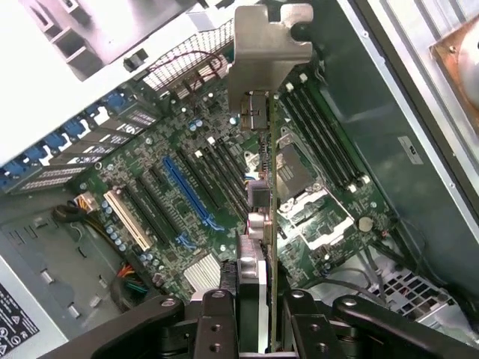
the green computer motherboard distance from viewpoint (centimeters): 37
